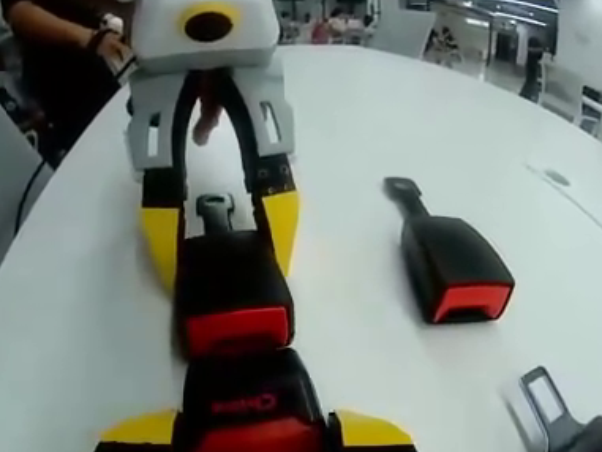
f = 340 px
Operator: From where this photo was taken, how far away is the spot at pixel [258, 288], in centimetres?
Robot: 14.1 cm
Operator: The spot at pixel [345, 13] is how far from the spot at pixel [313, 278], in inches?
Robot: 247.7 in
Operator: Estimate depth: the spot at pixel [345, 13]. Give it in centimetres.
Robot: 509.3 cm
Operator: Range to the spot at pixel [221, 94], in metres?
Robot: 0.196 m
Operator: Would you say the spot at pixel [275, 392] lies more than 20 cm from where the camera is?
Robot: No
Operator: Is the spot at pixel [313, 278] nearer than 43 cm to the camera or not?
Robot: Yes
